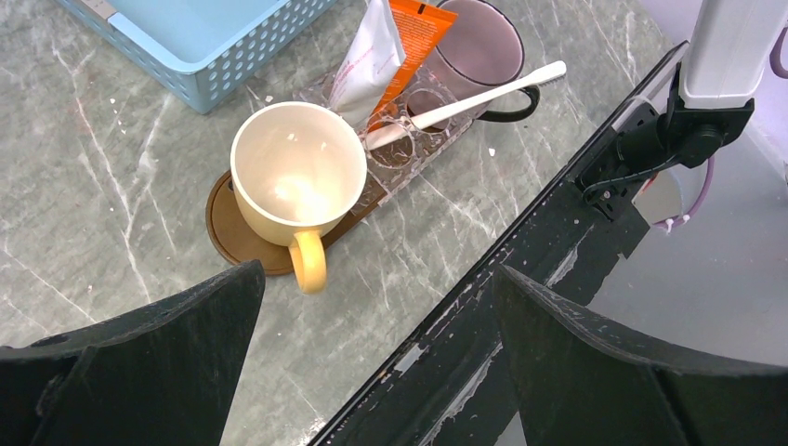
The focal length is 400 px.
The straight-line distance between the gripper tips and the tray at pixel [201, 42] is 33.9cm.
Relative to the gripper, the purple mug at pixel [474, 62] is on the right.
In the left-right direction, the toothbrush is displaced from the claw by 11.0cm to the right.
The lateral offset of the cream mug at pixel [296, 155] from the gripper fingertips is 6.8cm to the left.
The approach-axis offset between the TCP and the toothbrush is 16.8cm.
